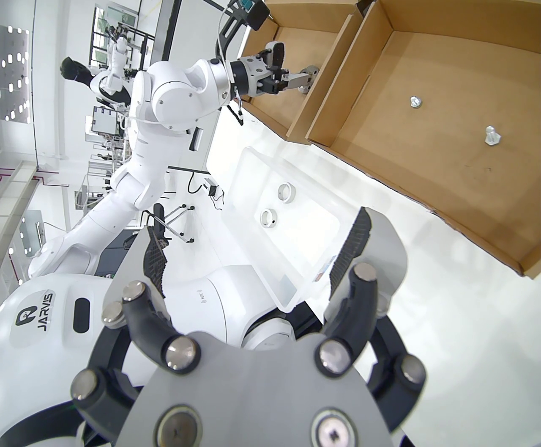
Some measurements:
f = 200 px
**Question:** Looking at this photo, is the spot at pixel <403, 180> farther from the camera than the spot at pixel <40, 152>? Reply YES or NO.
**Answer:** NO

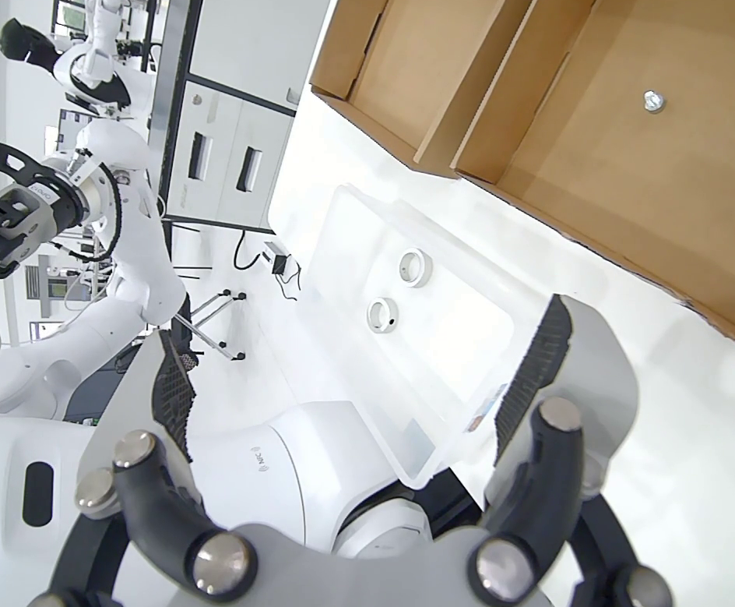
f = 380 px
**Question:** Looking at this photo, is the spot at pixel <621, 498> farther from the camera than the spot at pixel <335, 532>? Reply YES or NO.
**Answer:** NO

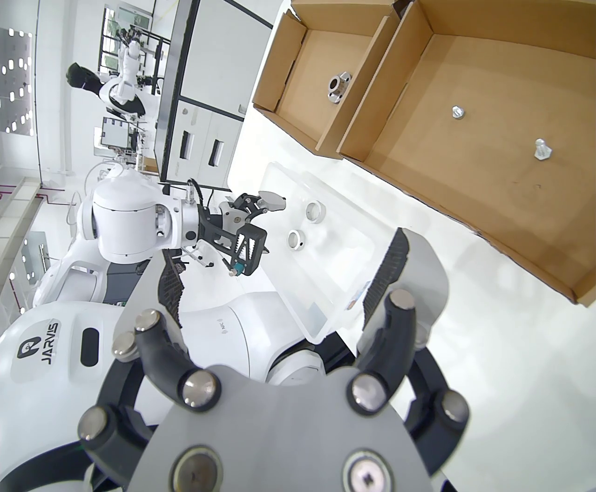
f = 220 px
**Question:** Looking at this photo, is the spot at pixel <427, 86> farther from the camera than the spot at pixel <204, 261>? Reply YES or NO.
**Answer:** NO

